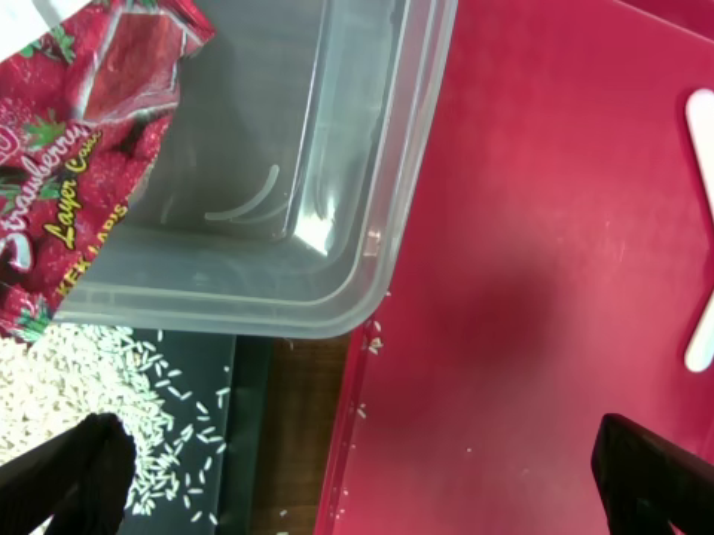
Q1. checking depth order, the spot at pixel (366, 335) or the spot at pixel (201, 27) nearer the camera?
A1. That would be the spot at pixel (201, 27).

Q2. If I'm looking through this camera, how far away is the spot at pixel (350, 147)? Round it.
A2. It's about 9 in away.

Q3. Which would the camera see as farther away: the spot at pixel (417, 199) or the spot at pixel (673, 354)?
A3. I'd go with the spot at pixel (673, 354).

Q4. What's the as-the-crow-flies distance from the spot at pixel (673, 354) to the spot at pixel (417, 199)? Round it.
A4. Roughly 8 in in a straight line.

